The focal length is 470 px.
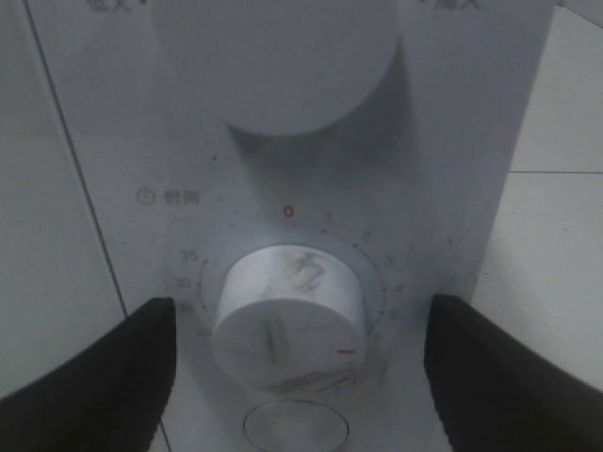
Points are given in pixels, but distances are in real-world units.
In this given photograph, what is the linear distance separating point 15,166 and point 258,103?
0.064 metres

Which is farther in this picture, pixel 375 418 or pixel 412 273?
pixel 375 418

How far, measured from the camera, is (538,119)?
473mm

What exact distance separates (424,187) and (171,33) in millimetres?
60

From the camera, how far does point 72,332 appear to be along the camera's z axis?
13.5cm

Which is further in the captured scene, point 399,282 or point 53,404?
point 399,282

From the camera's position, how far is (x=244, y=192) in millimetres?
105

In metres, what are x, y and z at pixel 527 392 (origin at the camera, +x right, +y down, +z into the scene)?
(0.036, 0.029, 0.075)

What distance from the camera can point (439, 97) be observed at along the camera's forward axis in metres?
0.091

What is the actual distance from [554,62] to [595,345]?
1.603 ft

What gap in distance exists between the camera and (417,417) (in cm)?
15.2

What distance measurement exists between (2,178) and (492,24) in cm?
10.6

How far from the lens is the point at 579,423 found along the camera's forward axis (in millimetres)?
65

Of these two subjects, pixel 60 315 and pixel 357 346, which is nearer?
pixel 357 346

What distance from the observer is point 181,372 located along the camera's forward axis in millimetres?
143

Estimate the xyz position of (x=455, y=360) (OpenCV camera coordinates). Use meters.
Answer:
(0.033, 0.033, 0.103)

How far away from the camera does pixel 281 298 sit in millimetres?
101

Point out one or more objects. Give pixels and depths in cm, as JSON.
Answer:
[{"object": "round button", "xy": [297, 429], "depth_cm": 15.8}]
